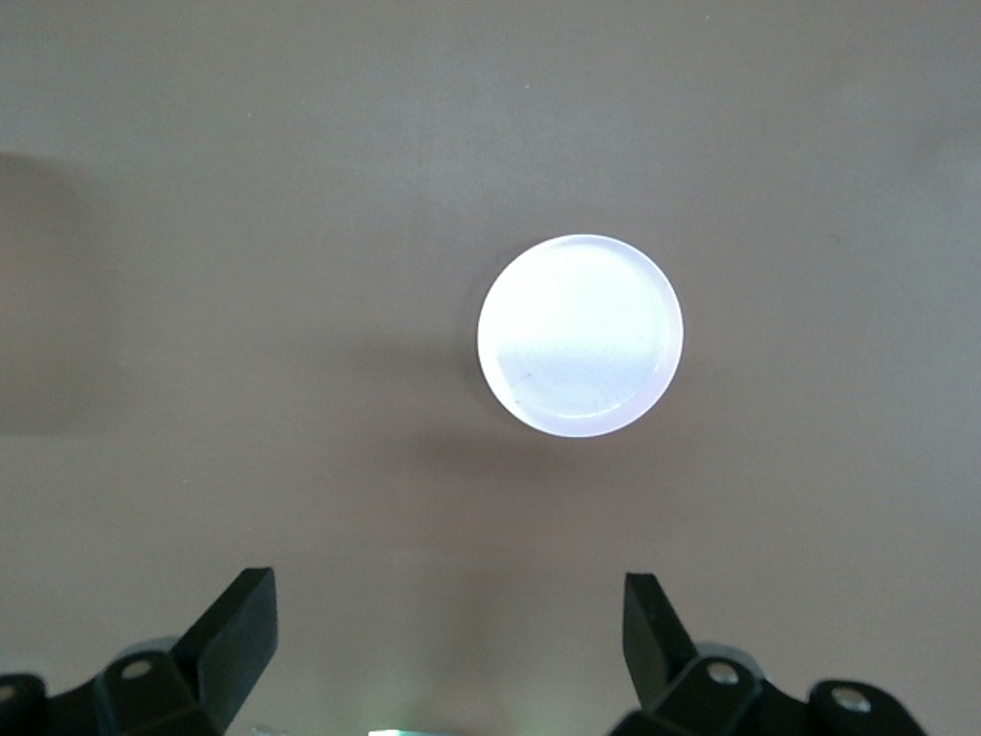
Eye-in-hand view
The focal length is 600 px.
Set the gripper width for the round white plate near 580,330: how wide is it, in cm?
Just about 18.4 centimeters.
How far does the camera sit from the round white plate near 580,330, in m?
Looks like 0.542 meters.
